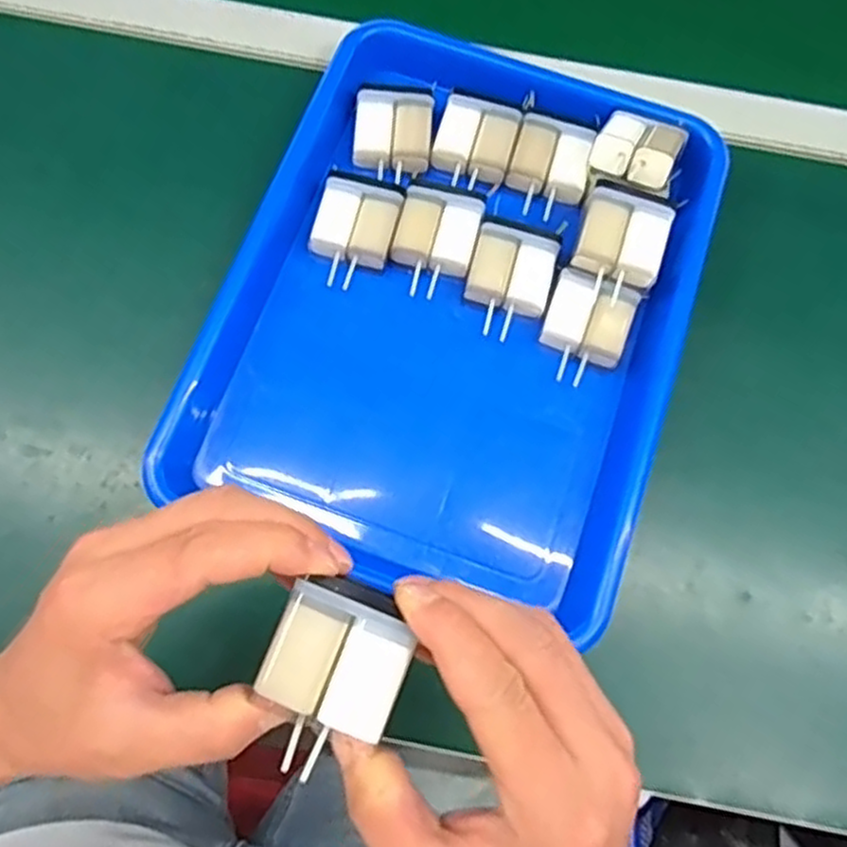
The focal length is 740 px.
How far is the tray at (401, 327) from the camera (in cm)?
43.0
